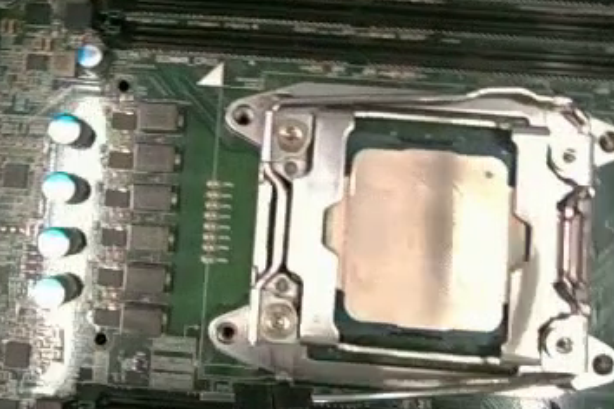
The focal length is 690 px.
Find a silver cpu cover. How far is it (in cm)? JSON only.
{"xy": [425, 240], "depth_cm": 16.8}
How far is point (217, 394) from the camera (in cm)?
17.3
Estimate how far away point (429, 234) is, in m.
0.168
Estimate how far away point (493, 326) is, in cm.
16.5
